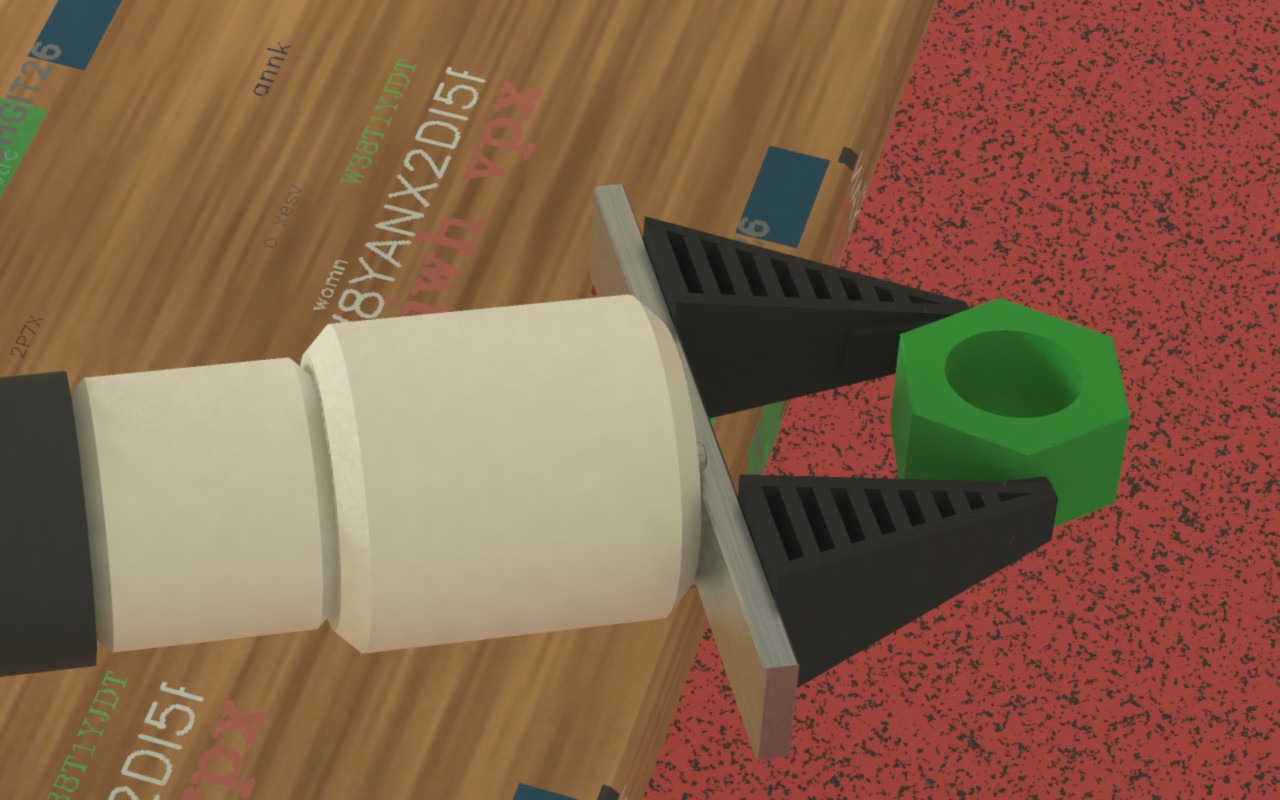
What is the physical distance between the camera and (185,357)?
2.597 feet

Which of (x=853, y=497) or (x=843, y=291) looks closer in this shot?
(x=853, y=497)

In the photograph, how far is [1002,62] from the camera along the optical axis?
166.4cm

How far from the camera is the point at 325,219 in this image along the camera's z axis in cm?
81.3

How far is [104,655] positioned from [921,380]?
20.5cm

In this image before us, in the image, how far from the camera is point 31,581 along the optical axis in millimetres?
587

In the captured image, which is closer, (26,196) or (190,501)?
(190,501)

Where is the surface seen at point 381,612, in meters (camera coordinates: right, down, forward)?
(-0.043, 0.036, 0.602)

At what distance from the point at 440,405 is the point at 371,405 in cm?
1.1

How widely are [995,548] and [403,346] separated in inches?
4.22

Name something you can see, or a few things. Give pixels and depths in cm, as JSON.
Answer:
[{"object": "nut", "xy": [1013, 382], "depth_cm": 65.5}]

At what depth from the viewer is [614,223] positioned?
26.22 inches

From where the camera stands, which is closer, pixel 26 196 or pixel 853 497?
pixel 853 497

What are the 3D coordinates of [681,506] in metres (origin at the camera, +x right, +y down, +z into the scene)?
(0.007, 0.018, 0.604)

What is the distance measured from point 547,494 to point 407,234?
0.221 m

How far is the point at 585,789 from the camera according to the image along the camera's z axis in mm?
729

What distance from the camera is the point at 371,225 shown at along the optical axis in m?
0.812

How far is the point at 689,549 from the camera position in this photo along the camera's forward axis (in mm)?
611
